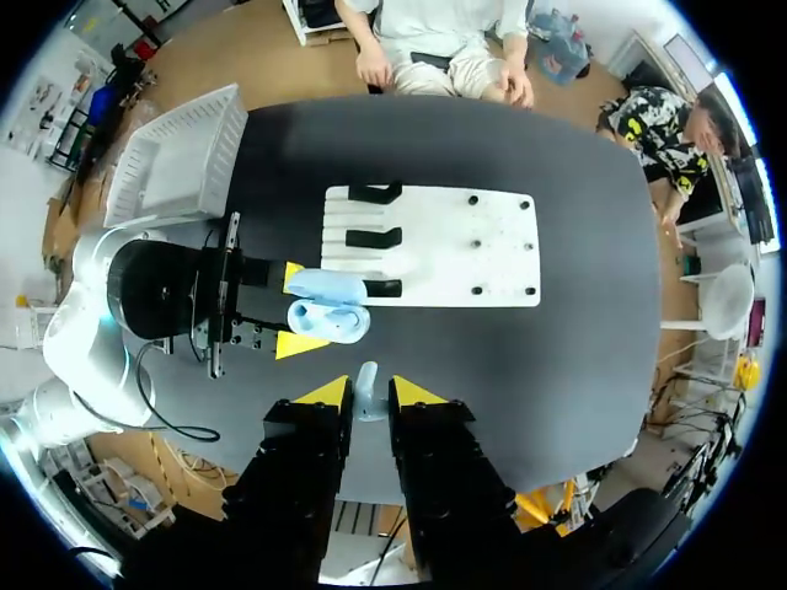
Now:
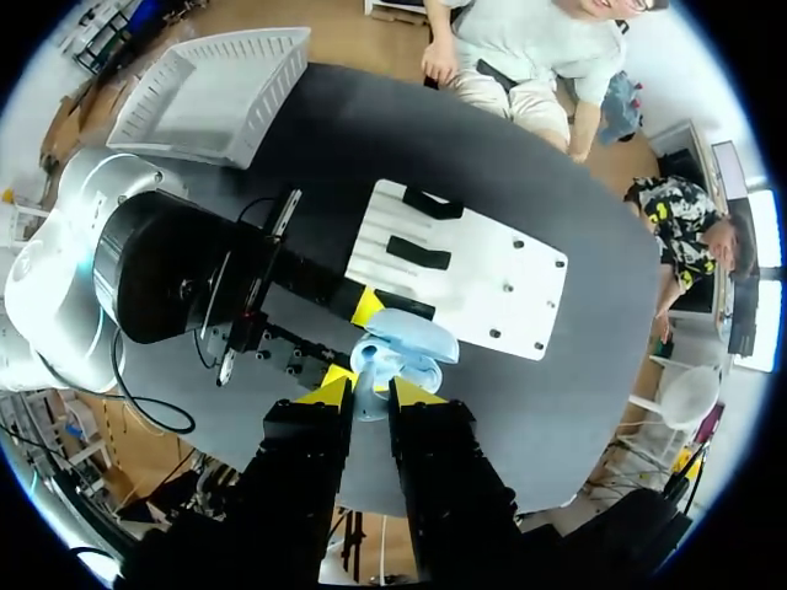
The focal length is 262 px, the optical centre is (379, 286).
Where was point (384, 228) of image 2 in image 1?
[341, 227]
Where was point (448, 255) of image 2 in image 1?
[399, 230]
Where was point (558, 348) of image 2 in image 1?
[554, 288]
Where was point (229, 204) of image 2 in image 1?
hidden
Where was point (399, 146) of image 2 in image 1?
[338, 155]
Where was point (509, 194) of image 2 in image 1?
[451, 159]
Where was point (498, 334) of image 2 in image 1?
[480, 290]
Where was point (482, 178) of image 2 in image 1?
[421, 155]
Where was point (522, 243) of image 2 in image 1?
[475, 198]
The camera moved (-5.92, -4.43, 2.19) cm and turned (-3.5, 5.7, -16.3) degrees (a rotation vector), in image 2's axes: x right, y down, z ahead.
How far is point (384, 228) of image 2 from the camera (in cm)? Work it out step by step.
Match in image 1: (341, 227)
Lens distortion: small
With the camera's turn undone = (341, 227) rotated by (3.5, -5.7, 16.3) degrees = (335, 197)
Parallax in x = 335 − 384 = -49 px
Pixels from centre = 335 − 379 = -44 px
Depth = (focal length × move right − pixels from centre × move ahead) ÷ parallax = (262 × (-5.92) − (-44) × 2.19) ÷ (-49) = (-1551.04 − (-96.36)) ÷ (-49) = -1454.68 ÷ (-49) = 29.7 cm
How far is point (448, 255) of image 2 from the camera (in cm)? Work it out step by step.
Match in image 1: (399, 230)
Lens distortion: small
With the camera's turn undone = (399, 230) rotated by (3.5, -5.7, 16.3) degrees = (391, 218)
Parallax in x = 391 − 448 = -57 px
Pixels from centre = 391 − 379 = 12 px
Depth = (focal length × move right − pixels from centre × move ahead) ÷ parallax = (262 × (-5.92) − 12 × 2.19) ÷ (-57) = (-1551.04 − 26.28) ÷ (-57) = -1577.32 ÷ (-57) = 27.7 cm
